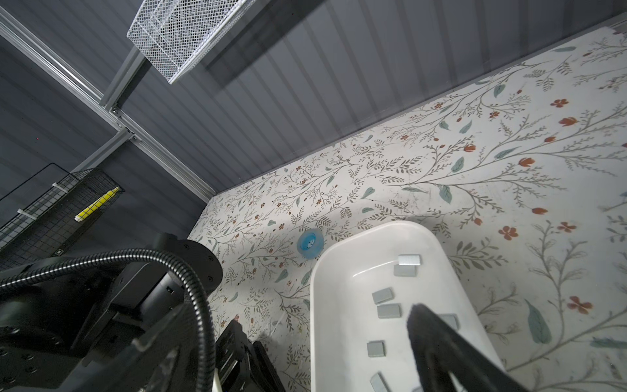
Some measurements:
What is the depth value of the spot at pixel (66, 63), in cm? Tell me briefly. In this image, the depth of the spot at pixel (66, 63) is roughly 68.6 centimeters.
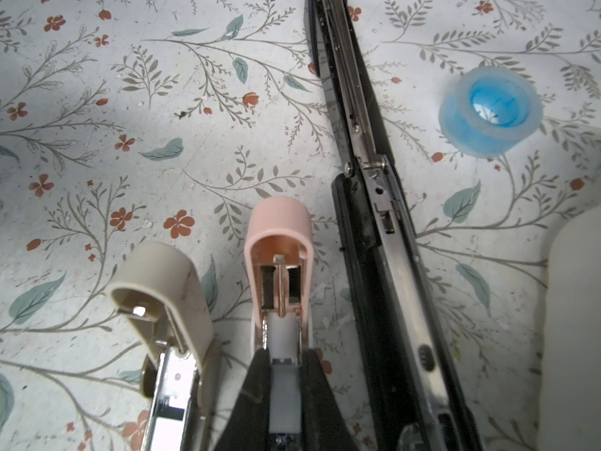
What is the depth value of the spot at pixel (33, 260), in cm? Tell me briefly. In this image, the depth of the spot at pixel (33, 260) is roughly 13.7 centimeters.
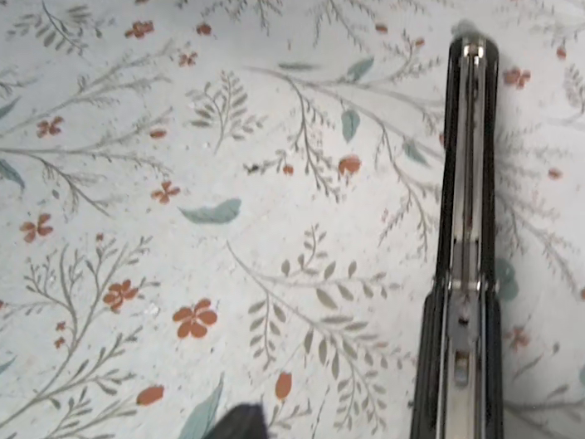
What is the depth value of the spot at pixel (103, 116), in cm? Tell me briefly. In this image, the depth of the spot at pixel (103, 116) is roughly 34.2 centimeters.
